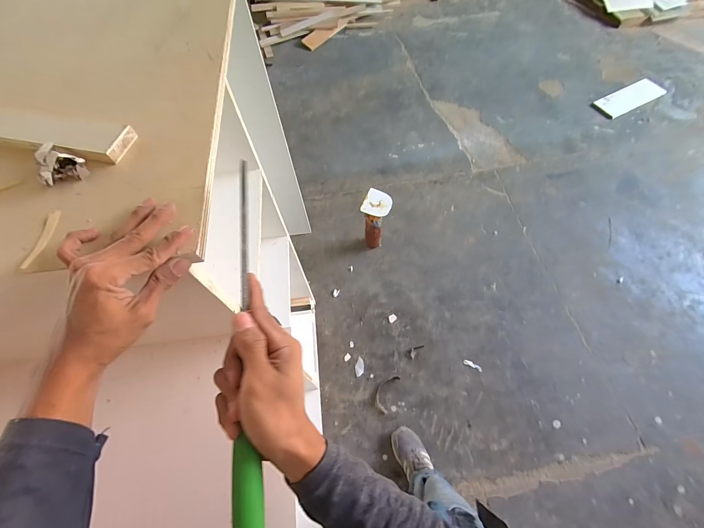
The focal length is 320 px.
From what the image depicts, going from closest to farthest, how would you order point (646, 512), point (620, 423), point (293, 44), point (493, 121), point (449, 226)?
point (646, 512) → point (620, 423) → point (449, 226) → point (493, 121) → point (293, 44)

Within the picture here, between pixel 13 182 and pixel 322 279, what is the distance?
1220 mm

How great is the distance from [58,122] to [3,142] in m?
0.062

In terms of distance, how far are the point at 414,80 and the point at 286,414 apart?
2425mm

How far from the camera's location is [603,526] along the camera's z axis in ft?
3.543

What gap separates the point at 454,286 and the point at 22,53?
1.506m

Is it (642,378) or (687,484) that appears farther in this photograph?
(642,378)

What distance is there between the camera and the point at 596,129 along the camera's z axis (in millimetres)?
2012

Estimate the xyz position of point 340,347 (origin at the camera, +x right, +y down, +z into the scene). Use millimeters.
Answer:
(-51, 367, 1402)

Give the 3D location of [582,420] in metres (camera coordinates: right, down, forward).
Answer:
(0.891, 0.606, 1.233)

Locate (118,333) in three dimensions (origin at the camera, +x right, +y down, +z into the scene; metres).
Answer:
(-0.211, 0.063, 0.289)

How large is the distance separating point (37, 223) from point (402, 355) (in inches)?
49.60

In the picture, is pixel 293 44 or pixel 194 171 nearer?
pixel 194 171

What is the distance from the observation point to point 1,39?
0.527 meters

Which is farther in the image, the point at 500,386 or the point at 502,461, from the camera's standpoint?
the point at 500,386

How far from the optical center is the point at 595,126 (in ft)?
6.637

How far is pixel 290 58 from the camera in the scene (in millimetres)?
2355

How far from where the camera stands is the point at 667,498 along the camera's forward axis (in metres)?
1.083

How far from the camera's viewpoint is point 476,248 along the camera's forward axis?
63.79 inches

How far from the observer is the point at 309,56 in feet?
7.748

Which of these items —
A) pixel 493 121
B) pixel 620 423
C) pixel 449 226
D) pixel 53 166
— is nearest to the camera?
pixel 53 166

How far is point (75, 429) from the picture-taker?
0.844ft

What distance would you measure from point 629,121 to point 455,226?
1.473m
